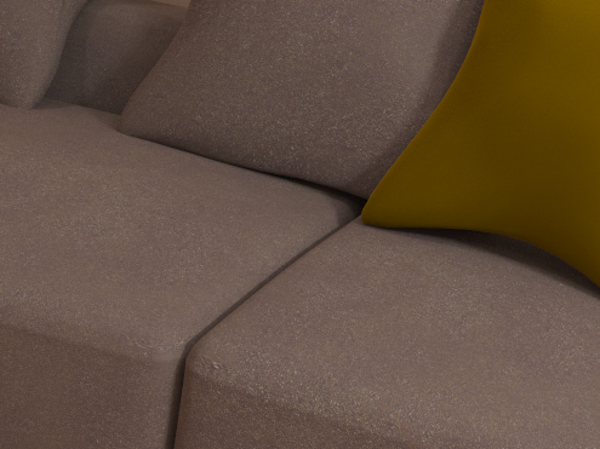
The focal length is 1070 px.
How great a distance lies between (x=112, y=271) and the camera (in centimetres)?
140

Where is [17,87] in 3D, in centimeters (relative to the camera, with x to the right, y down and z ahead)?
(-56, -27, 217)

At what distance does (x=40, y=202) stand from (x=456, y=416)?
2.31 ft

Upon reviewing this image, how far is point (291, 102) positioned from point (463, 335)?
694 millimetres

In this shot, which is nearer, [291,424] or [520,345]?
[291,424]

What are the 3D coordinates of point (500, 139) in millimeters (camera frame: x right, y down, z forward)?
(303, -128, 1606)

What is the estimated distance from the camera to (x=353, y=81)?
73.1 inches

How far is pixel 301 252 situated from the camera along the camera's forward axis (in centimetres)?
167

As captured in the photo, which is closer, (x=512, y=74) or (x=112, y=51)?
(x=512, y=74)

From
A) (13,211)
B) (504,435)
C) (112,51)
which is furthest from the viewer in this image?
(112,51)

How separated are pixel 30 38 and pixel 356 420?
1.30 meters

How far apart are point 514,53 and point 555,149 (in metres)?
0.19

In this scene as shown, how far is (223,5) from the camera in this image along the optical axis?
2.00 metres

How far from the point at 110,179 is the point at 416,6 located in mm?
604

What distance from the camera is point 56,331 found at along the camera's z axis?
4.29 ft

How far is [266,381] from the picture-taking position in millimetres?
1236

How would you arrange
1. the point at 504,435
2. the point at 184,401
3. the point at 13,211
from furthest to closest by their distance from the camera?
the point at 13,211 > the point at 184,401 > the point at 504,435

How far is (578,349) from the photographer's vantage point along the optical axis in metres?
1.34

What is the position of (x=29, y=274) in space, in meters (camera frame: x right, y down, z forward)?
(-0.33, 0.06, 1.37)

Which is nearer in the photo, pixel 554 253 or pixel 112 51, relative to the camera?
pixel 554 253

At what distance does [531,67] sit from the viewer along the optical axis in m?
1.59

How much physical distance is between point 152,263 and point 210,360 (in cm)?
23

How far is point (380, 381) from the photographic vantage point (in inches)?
48.3
